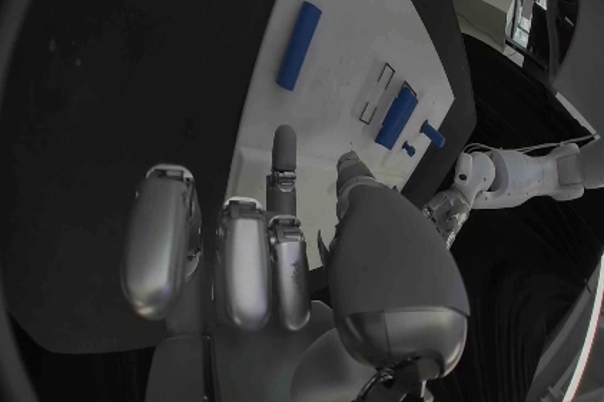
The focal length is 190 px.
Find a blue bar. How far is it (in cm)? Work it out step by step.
Location: (309, 15)
Edge pixels: (283, 87), (313, 5)
Apparent span = sqrt((313 - 283)^2 + (87 - 5)^2) = 87 px
Actual span ≈ 5.0 cm
Distance = focal length * actual span / apparent span = 190 * 5.0 / 87 = 10.9 cm
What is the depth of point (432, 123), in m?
0.31
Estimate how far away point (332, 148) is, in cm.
21.4
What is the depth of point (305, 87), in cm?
15.2
